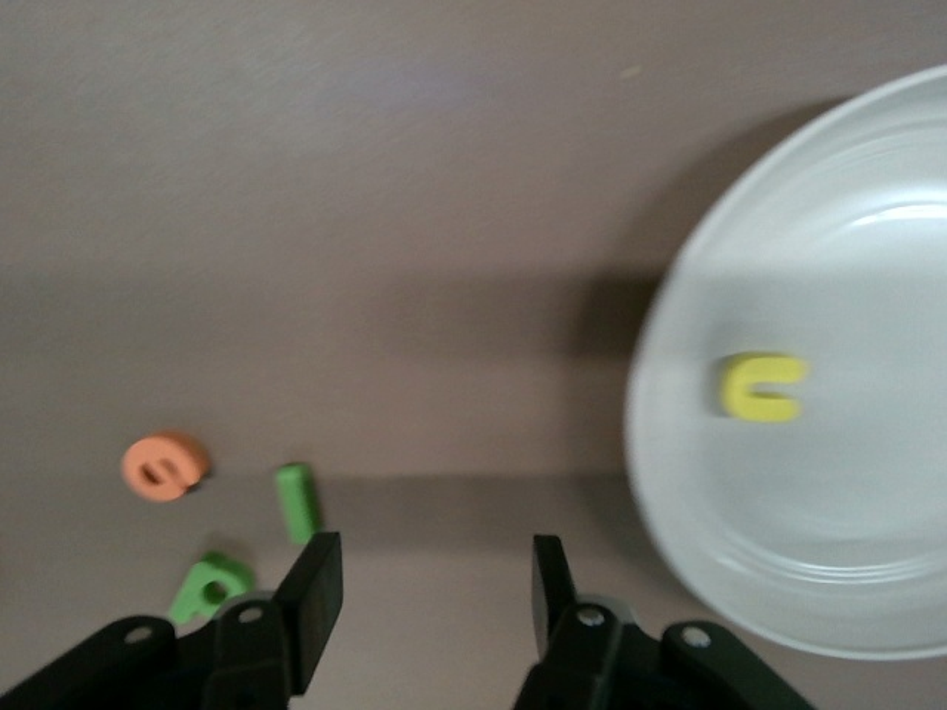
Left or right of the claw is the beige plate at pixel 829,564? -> Right
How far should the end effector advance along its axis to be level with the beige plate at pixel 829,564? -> 2.0 inches
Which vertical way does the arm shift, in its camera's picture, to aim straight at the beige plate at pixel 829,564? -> Down
